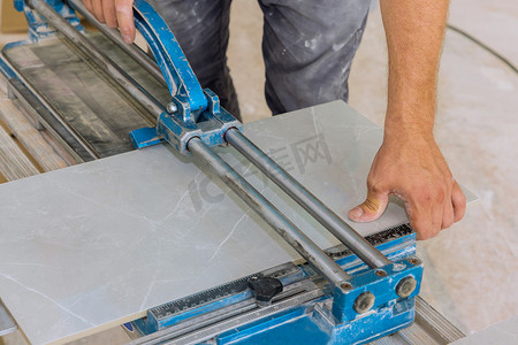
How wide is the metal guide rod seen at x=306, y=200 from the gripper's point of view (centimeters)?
2
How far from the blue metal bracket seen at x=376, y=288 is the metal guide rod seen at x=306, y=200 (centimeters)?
17
